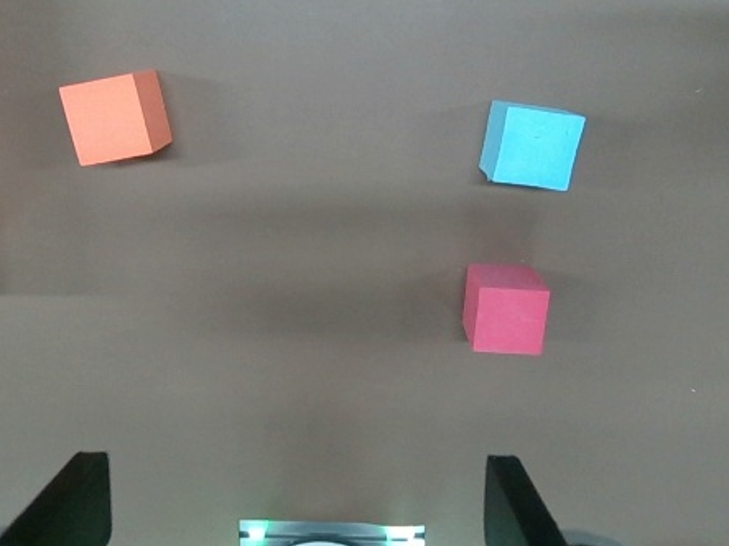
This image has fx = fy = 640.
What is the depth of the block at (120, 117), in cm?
49.6
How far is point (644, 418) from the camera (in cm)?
61.9
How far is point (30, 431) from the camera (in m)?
0.636
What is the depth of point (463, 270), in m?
0.580
